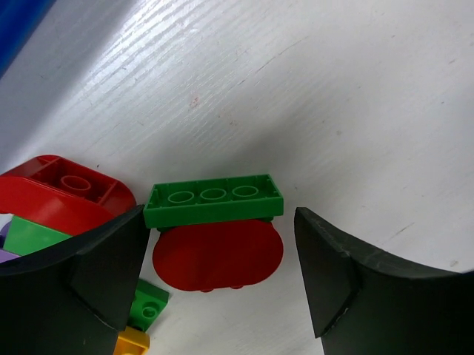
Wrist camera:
If this photo were flipped left-to-right, would the red oval plastic brick seen at (234, 254) be to the left or right of the green rectangular brick seen at (28, 237)?
Answer:
left
If the red oval plastic brick seen at (234, 254) and the green rectangular brick seen at (28, 237) traded places in a tray, with the red oval plastic brick seen at (234, 254) moving to where the green rectangular brick seen at (28, 237) is, which way in the image would the red oval plastic brick seen at (234, 254) move, right or left?
Answer:
left
